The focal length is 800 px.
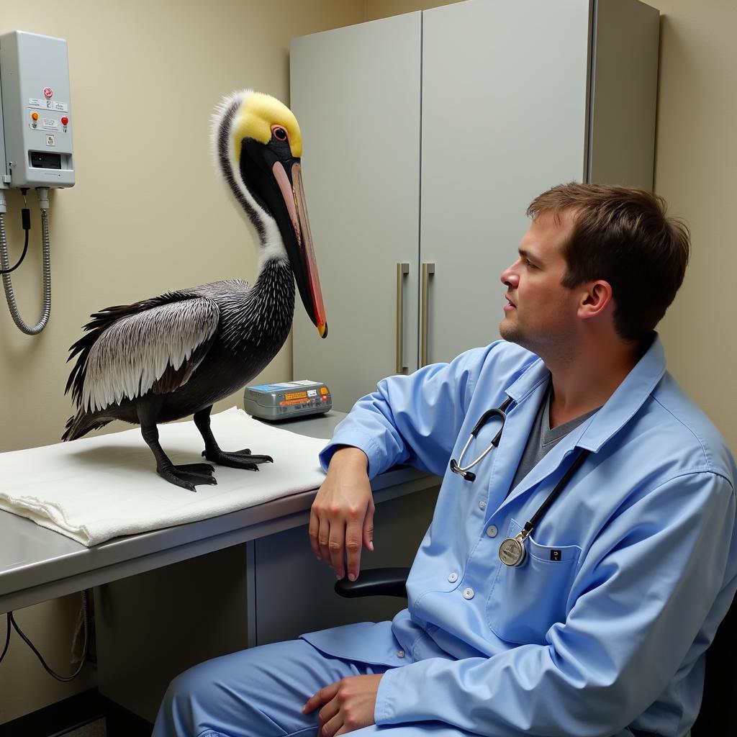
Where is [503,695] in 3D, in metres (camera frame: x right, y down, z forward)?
(0.19, 0.45, 1.10)

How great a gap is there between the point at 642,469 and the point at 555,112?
1340 millimetres

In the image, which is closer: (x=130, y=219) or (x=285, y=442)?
(x=285, y=442)

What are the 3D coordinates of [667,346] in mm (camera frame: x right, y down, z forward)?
(922, -68, 2457)

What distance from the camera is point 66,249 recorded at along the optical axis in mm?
2248

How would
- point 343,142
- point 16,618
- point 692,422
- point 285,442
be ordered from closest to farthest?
point 692,422, point 285,442, point 16,618, point 343,142

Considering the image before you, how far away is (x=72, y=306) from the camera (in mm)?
2277

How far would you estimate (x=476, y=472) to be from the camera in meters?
1.39

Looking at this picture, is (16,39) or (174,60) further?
(174,60)

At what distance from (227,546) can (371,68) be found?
5.61 feet

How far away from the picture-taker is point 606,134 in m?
2.17

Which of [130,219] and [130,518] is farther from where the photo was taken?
[130,219]

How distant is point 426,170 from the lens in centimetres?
244

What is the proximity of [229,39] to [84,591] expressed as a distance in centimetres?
179

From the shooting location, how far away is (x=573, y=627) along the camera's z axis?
1064 millimetres

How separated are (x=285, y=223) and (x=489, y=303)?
1.02 m

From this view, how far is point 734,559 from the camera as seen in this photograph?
3.74ft

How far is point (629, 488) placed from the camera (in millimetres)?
1099

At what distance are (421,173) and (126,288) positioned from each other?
96 cm

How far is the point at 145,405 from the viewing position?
1.43m

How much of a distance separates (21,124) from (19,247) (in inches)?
13.2

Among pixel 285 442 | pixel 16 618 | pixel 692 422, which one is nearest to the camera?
pixel 692 422

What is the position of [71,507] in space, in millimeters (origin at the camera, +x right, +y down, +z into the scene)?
(-480, 224, 1288)
